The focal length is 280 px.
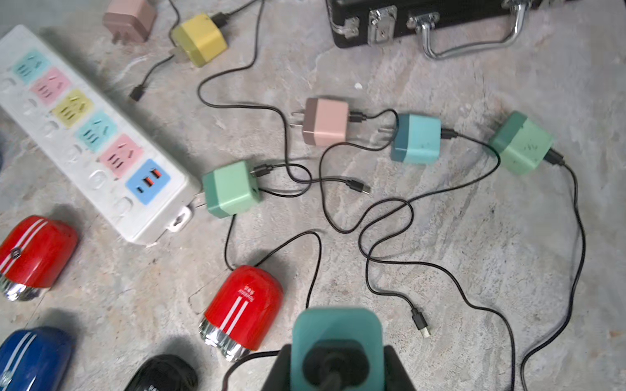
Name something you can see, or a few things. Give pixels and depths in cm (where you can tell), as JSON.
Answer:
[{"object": "red shaver", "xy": [242, 311], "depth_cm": 23.6}, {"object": "teal charger", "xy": [336, 327]}, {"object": "black lead", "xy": [227, 237], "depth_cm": 28.4}]

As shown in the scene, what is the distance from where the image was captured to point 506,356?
0.230 meters

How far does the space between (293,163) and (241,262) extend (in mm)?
110

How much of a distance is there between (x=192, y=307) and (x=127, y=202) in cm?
11.2

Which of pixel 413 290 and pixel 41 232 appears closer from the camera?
pixel 413 290

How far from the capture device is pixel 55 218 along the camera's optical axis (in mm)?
315

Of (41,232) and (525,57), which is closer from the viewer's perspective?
(41,232)

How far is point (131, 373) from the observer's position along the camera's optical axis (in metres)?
0.265

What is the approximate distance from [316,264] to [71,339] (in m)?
0.241

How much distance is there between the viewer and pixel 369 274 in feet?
0.864

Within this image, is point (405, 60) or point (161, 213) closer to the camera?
point (161, 213)

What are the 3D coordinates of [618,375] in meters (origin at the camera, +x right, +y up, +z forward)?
(0.263, -0.145, 0.215)

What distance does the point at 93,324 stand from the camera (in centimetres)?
28.1

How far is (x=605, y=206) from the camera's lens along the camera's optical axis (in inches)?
9.99

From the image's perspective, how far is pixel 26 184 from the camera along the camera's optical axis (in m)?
0.328

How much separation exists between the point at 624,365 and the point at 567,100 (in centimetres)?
24.6

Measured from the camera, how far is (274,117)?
1.059 feet

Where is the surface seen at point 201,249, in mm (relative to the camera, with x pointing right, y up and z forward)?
(-111, -52, 289)
